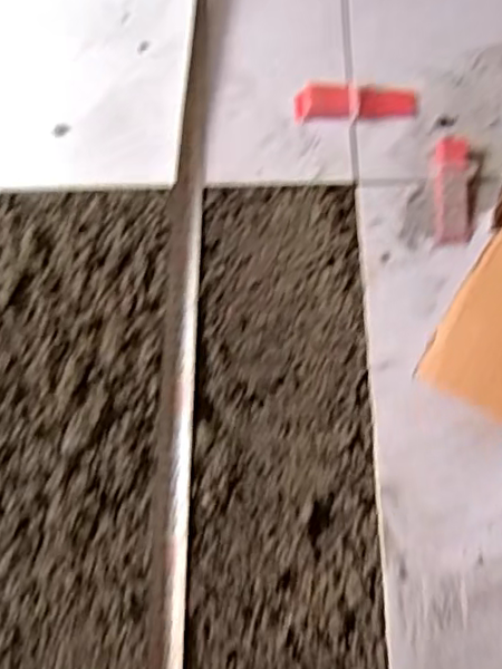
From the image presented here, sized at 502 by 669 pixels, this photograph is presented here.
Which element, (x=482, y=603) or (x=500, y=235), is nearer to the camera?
(x=482, y=603)

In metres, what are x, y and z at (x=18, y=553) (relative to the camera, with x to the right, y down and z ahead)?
(-0.148, 0.140, 0.453)

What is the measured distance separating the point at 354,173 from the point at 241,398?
0.184 m

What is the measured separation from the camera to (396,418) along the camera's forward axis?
47.5cm

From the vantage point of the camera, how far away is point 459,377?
1.506ft

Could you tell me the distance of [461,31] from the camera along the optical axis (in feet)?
1.788

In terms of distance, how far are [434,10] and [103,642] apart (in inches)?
20.31

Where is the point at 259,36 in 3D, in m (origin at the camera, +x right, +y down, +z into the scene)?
(0.006, -0.234, 0.549)

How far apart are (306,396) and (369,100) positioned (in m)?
0.227

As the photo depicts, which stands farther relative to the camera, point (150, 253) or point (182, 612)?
point (150, 253)

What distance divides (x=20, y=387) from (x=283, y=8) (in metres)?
0.358

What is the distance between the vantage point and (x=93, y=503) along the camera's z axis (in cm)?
45.6

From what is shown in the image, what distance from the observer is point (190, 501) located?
0.462m

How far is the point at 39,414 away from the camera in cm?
47.4

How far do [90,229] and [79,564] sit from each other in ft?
0.747

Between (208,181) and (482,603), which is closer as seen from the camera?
(482,603)

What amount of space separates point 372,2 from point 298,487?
37.1 cm

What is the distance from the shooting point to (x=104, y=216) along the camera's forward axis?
50.8 cm

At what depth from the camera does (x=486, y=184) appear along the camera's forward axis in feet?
1.673

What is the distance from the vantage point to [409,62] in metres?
0.534

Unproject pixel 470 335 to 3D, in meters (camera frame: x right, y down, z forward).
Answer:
(0.144, 0.000, 0.470)
